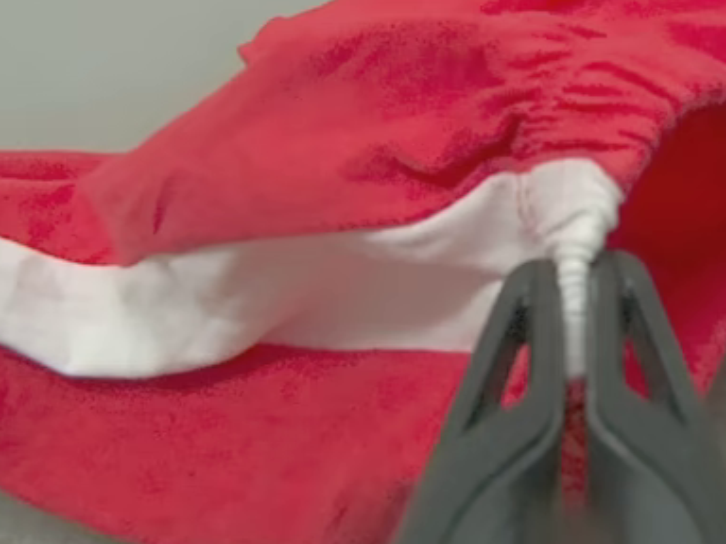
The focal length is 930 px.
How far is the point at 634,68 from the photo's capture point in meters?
0.117

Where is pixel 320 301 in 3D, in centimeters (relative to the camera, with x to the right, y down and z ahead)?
(-0.6, 0.4, 15.4)

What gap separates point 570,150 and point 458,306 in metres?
0.034

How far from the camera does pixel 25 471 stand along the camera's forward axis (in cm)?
20.4

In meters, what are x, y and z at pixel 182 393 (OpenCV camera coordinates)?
(-0.033, 0.022, 0.187)

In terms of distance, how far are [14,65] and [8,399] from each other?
0.838m

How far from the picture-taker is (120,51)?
35.49 inches

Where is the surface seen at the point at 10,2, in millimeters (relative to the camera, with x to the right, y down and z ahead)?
(-315, -248, 910)

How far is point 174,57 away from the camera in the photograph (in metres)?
0.878

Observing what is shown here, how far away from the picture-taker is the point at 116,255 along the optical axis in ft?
0.630

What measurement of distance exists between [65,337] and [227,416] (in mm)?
37

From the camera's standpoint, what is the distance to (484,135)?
121 mm

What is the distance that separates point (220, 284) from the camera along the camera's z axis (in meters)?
0.163

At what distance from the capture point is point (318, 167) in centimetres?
13.5

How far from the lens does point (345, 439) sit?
0.529 ft
